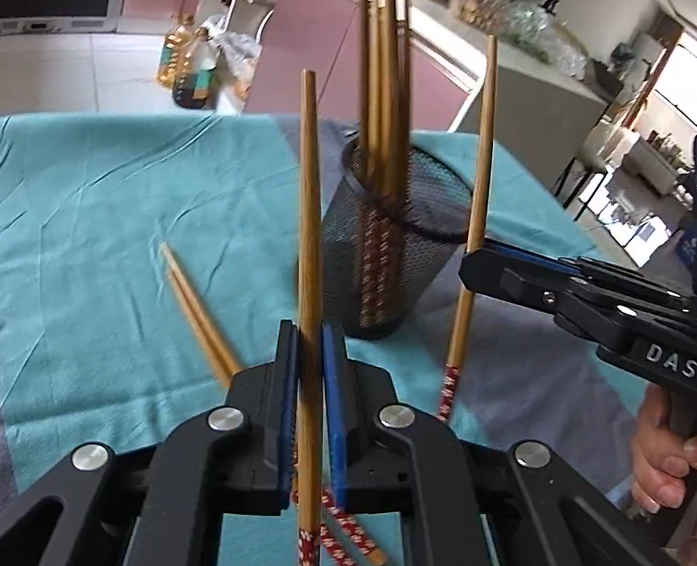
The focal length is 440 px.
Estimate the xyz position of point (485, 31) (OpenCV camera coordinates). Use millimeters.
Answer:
(359, -608, 932)

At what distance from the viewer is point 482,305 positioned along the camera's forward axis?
1.171ft

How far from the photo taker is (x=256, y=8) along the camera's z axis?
146.0cm

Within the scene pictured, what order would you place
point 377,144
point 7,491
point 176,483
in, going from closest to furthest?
point 176,483, point 7,491, point 377,144

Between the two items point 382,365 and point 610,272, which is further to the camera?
point 382,365

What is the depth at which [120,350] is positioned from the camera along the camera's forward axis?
8.28 inches

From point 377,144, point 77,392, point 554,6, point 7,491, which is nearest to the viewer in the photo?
point 7,491

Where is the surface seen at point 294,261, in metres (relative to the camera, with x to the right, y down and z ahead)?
(-0.038, -0.015, 0.306)

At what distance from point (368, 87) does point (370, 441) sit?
0.731ft

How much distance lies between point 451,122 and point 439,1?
50.3 cm

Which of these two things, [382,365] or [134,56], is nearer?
[382,365]

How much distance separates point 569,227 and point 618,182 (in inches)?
172.64

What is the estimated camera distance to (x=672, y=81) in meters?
4.854

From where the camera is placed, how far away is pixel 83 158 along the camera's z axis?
27.5 cm

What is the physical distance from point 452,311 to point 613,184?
4603mm

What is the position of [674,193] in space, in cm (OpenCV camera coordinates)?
(371.9, -82.9, 389.9)

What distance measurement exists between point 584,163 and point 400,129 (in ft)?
6.962

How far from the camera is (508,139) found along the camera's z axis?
892 millimetres

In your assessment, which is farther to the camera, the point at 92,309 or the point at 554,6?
the point at 554,6

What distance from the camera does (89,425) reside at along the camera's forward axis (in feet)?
0.585

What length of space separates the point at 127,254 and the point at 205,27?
164.5 centimetres

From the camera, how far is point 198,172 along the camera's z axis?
32.3 cm

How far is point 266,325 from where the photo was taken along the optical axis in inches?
10.37
